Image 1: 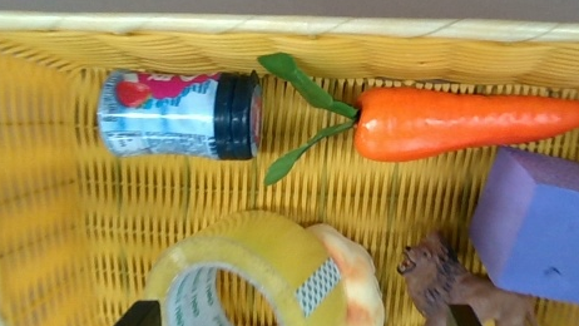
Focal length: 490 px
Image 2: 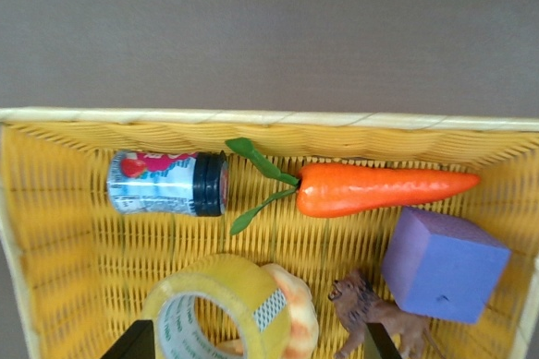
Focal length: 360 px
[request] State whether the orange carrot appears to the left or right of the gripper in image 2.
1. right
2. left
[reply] 1
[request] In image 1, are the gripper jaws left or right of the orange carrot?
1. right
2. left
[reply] 2
